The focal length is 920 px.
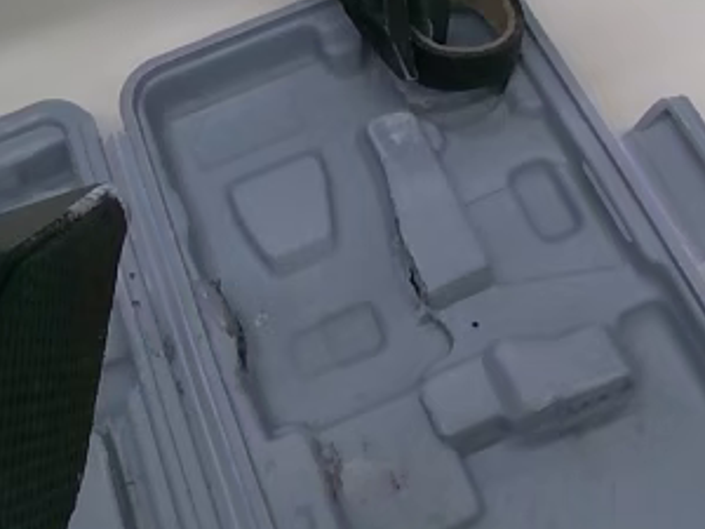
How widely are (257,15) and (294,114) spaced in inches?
1.72

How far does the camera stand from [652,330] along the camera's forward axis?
0.771 ft

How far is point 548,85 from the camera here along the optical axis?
0.251 m

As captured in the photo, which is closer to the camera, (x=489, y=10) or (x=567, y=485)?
(x=567, y=485)

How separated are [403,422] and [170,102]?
4.49 inches

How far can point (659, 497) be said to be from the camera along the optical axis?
0.723 feet

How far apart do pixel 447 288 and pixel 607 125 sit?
60mm

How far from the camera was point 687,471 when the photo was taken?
222 millimetres

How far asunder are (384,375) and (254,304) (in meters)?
0.039

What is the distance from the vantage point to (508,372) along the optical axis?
222 millimetres

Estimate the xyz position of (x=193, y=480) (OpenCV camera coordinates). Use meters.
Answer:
(-0.036, 0.049, 0.218)

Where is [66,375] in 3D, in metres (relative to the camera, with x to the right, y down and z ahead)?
(-0.026, 0.010, 0.085)

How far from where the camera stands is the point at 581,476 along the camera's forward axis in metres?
0.224

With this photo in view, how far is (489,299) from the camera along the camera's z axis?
0.791 feet

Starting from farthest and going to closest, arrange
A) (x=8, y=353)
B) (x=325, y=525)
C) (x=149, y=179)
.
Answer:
1. (x=149, y=179)
2. (x=325, y=525)
3. (x=8, y=353)

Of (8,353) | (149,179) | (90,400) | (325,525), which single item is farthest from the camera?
(149,179)

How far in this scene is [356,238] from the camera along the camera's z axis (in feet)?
0.829

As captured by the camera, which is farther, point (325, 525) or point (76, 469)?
point (325, 525)

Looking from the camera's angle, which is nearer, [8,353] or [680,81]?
[8,353]

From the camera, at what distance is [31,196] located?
26.8 cm

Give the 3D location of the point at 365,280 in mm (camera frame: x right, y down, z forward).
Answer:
(4, 4, 248)

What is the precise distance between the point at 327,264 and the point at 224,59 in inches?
2.69
